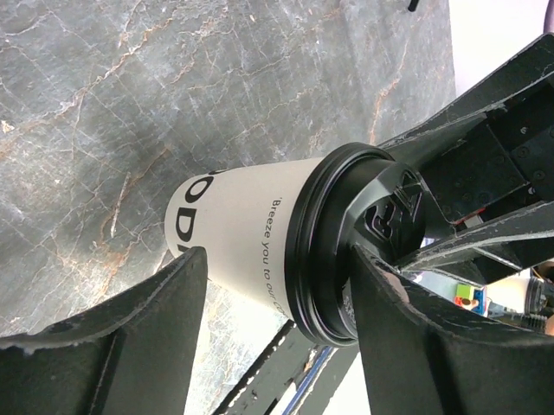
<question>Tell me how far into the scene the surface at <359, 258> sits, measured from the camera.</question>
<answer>Roughly 12.9 cm.</answer>
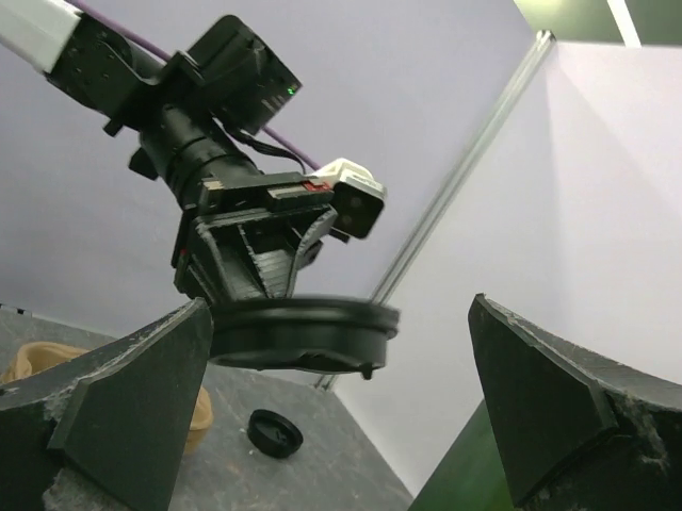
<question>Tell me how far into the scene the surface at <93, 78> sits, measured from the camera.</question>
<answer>Roughly 31.6 cm.</answer>
